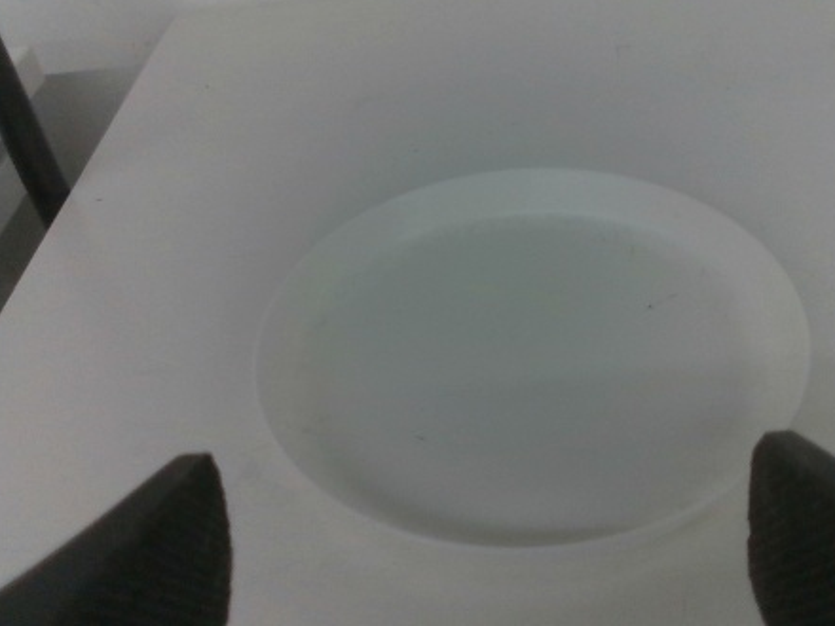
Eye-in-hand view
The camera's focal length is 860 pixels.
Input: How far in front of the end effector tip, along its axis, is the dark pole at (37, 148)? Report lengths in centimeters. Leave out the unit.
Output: 30.7
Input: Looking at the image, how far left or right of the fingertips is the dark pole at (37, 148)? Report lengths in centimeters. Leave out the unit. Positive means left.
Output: +20.9
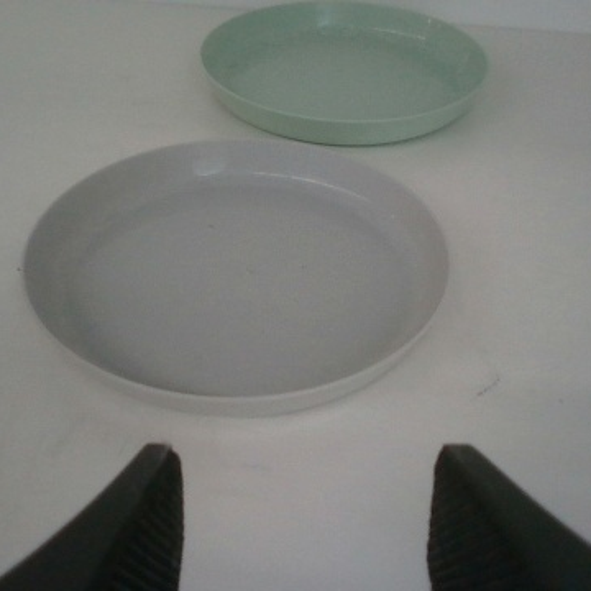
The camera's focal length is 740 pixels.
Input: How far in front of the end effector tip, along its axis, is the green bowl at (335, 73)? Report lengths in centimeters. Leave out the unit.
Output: 43.0
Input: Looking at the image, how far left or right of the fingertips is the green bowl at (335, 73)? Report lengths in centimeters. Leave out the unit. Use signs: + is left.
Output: -3.4
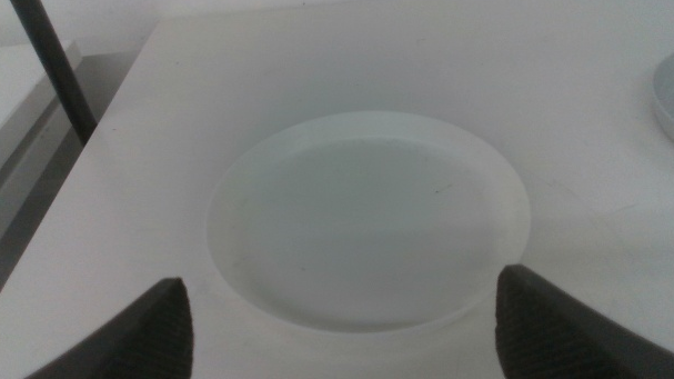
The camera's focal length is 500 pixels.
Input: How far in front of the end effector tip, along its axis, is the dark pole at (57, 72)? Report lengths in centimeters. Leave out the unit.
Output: 29.5
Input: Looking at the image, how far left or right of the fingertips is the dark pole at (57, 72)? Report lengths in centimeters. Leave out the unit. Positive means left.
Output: +21.6
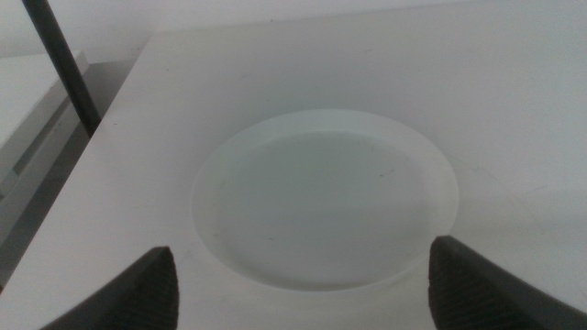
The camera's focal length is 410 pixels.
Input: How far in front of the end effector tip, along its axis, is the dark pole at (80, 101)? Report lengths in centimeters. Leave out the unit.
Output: 30.3
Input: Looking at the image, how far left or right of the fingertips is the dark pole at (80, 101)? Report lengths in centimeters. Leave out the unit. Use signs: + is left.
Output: +21.1
